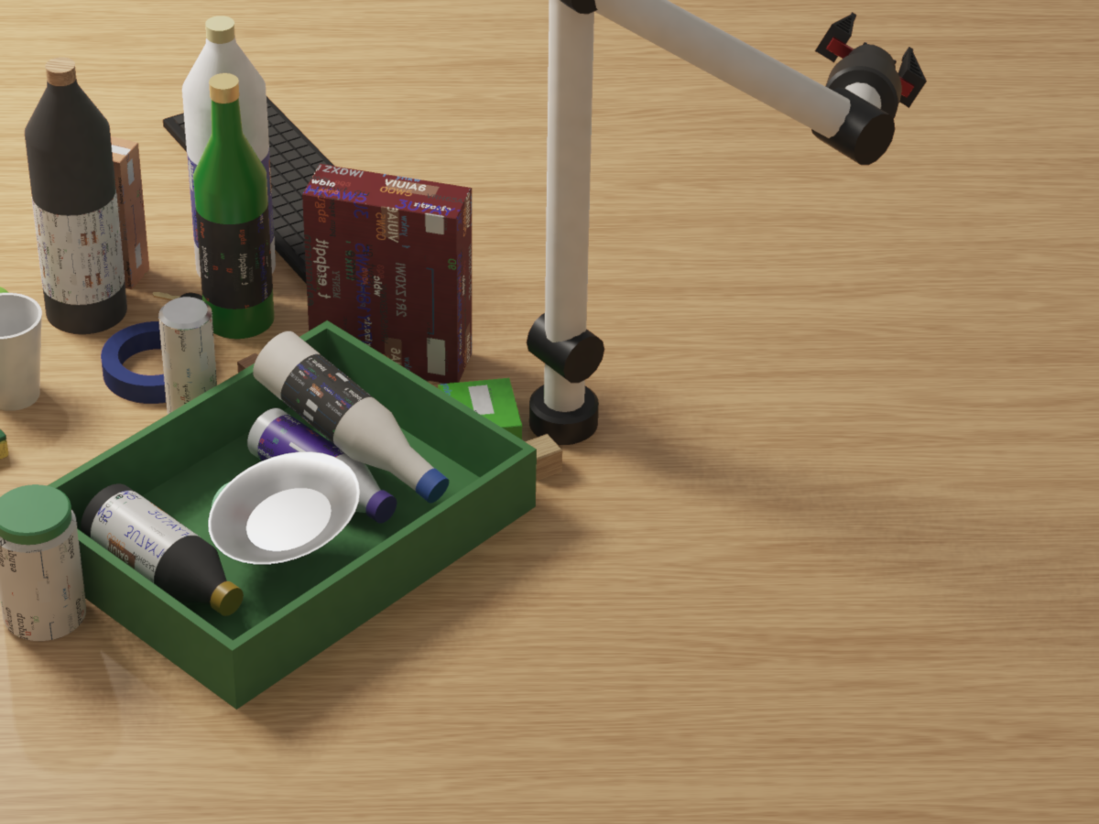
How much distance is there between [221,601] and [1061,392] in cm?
93.5

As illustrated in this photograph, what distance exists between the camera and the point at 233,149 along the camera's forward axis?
2924 mm

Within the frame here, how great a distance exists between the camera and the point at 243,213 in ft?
9.69

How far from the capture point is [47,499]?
2.63m

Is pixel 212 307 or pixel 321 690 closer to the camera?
pixel 321 690

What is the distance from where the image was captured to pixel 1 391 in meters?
2.93

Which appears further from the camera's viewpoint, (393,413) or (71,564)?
(393,413)

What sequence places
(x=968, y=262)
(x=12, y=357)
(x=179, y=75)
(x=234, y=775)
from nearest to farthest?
(x=234, y=775) < (x=12, y=357) < (x=968, y=262) < (x=179, y=75)

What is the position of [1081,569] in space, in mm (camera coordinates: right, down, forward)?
(521, 154, 2785)

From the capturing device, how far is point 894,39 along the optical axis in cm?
355.3

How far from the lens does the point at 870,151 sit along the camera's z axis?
2.69 meters

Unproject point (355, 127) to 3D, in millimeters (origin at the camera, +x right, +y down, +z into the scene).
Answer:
(-230, -338, 3378)

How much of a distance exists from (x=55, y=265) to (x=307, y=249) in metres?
0.28

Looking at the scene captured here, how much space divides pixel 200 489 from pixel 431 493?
0.25 metres

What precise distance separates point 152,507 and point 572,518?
1.367 feet

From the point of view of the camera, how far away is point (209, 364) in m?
2.89

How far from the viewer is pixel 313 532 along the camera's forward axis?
2.71 meters
